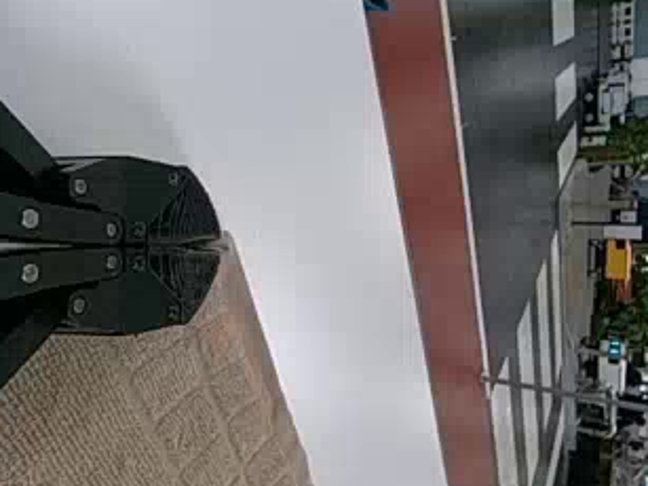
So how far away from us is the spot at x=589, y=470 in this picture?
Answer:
Around 737.5 cm.
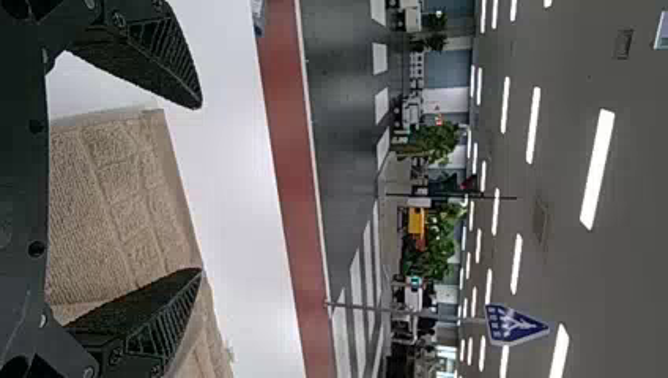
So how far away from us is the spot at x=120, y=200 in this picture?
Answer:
Around 23.9 cm.
